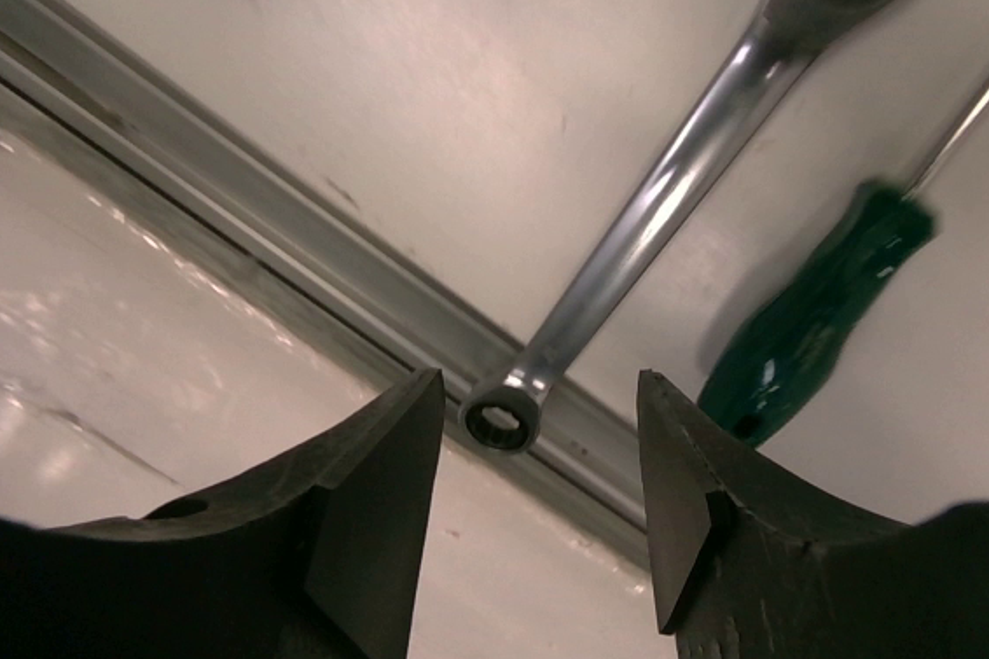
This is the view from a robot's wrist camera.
1. Which direction, right or left, would you tug the green handle near [780, 357] to get it farther from the middle of the image?
Right.
2. If a scanner read this picture from top to bottom, which of the wrench near [806, 7] or the green handle near [780, 357] would get scanned first?
The wrench.
3. Relative to the wrench near [806, 7], does the gripper go toward or away from it when sliding slightly left in the camera's view?
Away from.
